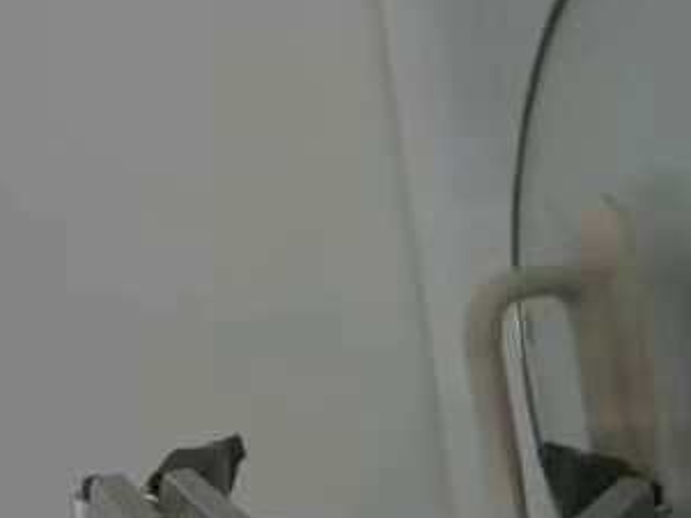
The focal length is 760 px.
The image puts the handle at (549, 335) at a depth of 33.8 cm.
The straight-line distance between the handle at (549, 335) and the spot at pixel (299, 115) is 31.2 cm.
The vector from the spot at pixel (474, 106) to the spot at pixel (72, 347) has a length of 34.6 cm.
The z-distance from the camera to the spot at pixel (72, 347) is 55.8 cm.
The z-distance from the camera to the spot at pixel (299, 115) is 58.4 cm.
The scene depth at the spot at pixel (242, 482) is 57.5 cm.
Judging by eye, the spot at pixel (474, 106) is 39.4 cm from the camera.
